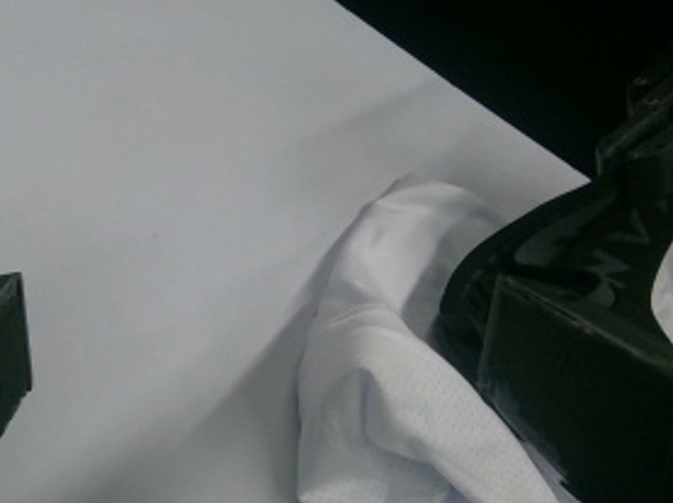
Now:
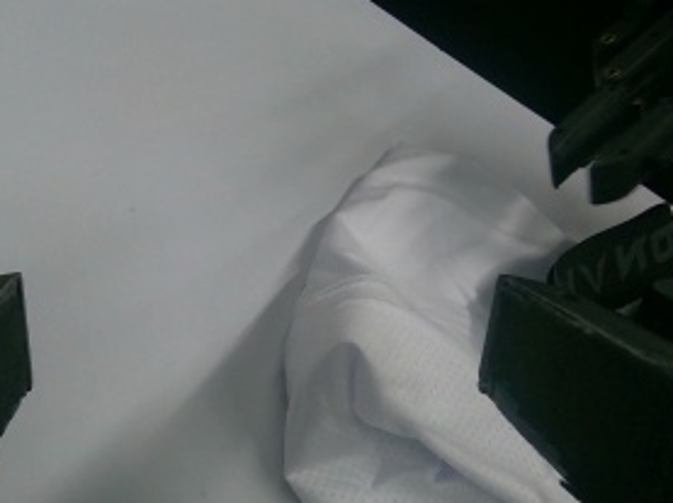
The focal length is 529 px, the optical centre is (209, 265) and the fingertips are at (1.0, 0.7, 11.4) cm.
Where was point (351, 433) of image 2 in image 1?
[362, 457]
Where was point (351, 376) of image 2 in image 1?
[363, 400]
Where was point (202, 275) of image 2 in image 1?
[217, 299]
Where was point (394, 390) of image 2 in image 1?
[405, 413]
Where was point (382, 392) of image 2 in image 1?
[393, 415]
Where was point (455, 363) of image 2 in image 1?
[461, 391]
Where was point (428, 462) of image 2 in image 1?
[436, 488]
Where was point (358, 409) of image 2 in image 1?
[369, 432]
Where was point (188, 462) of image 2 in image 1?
[202, 480]
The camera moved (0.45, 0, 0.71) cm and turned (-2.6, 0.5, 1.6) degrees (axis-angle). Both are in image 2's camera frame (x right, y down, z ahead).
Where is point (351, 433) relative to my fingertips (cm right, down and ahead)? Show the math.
In image 1: (362, 457)
Lens distortion: small
Without the rotation = (362, 457) rotated by (2.6, -0.5, -1.6) degrees = (360, 426)
Shift in x = 360 - 351 = 9 px, too small to triangulate
Depth by eye ≈ 15.1 cm
Right of the camera = (x - centre x) × depth / focal length = (351 - 209) × 15.1 / 529 = 4.1 cm
Down from the camera = (y - centre y) × depth / focal length = (433 - 265) × 15.1 / 529 = 4.8 cm
Offset = (right, down, depth) - fingertips = (4.1, 4.8, 15.1) - (1.0, 0.7, 11.4) = (3.1, 4.1, 3.7) cm
Between the fingers? no
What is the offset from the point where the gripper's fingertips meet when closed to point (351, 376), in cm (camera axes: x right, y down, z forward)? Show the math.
In image 1: (363, 400)
Lens distortion: small
Without the rotation = (363, 400) rotated by (2.6, -0.5, -1.6) degrees = (360, 370)
Shift in x = 360 - 351 = 9 px, too small to triangulate
Depth by eye ≈ 14.5 cm
Right of the camera = (x - centre x) × depth / focal length = (351 - 209) × 14.5 / 529 = 3.9 cm
Down from the camera = (y - centre y) × depth / focal length = (376 - 265) × 14.5 / 529 = 3.0 cm
Offset = (right, down, depth) - fingertips = (3.9, 3.0, 14.5) - (1.0, 0.7, 11.4) = (2.9, 2.3, 3.1) cm
Between the fingers? no
